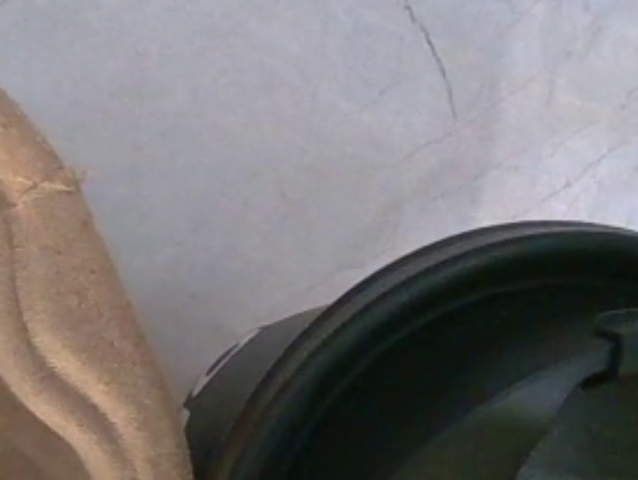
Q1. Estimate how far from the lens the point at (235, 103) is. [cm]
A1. Somewhere near 21.4 cm.

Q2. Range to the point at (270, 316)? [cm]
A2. Estimated at 21.3 cm.

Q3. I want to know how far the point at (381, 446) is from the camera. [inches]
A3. I'd estimate 3.6 in.

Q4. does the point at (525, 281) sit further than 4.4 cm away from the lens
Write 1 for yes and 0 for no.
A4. 1

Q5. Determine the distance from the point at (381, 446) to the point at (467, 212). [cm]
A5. Looks like 14.5 cm.

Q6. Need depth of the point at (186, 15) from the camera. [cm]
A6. Close to 21.1 cm.

